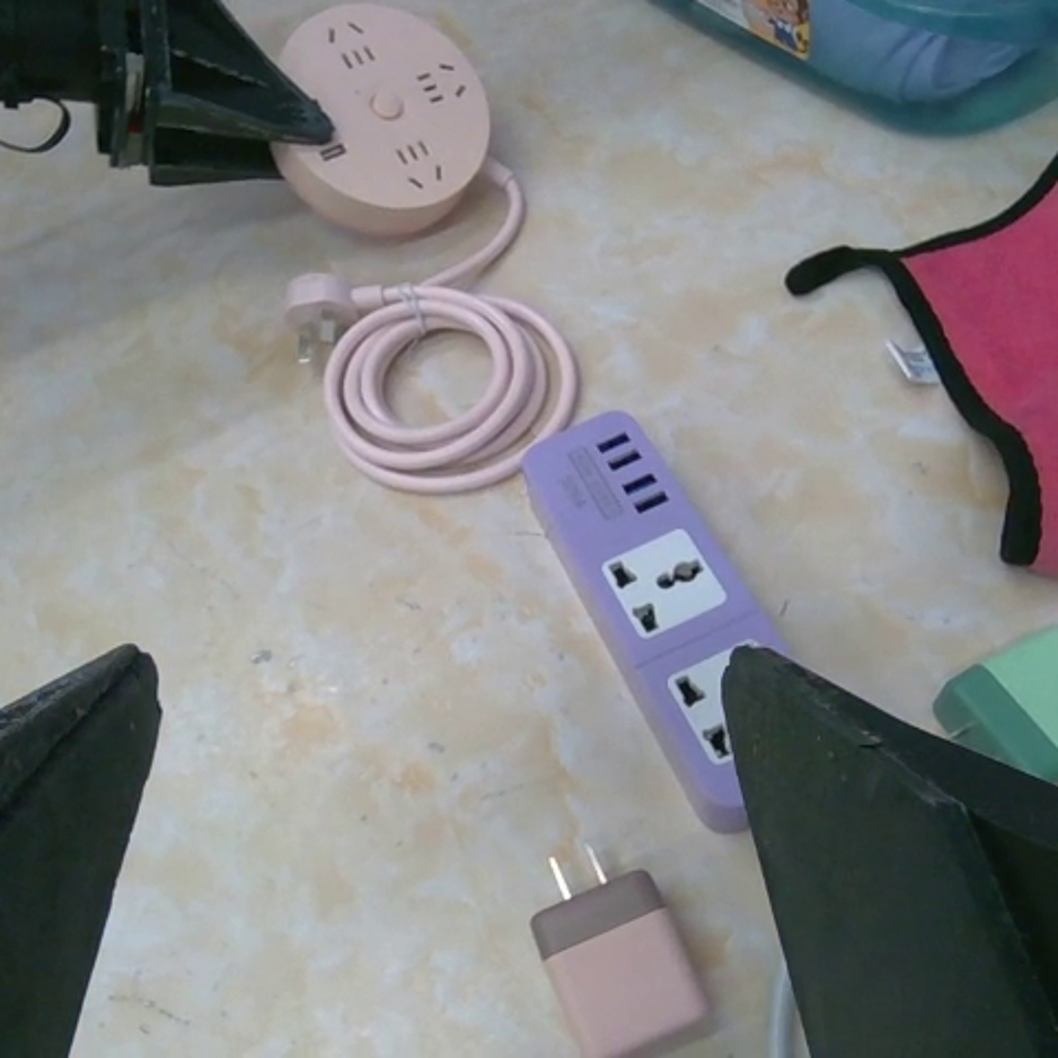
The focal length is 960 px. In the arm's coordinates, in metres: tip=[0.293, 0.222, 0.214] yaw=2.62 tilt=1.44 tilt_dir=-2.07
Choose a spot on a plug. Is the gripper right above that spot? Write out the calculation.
Plug: pixel (624, 979)
Spot straight below the gripper: (546, 904)
Error right in the picture ≈ 0.022 m
Error up in the picture ≈ -0.023 m
Picture right, in the arm's axes = (cos(yaw), sin(yaw)) = (cos(2.62), sin(2.62)) = (-0.867, 0.498)
Picture up, in the arm's axes = (-sin(yaw), cos(yaw)) = (-0.498, -0.867)
Move = error right * picture right + error up * picture up = 0.022 * (-0.867, 0.498) + (-0.023) * (-0.498, -0.867) = (-0.008, 0.031) m
New position = tip + move = (0.293, 0.222) + (-0.008, 0.031) = (0.285, 0.253) m
Distance to move = sqrt((-0.008)^2 + 0.031^2) = 0.032 m
Lined up (within 0.02 m)? 0.032 >= 0.02, so no
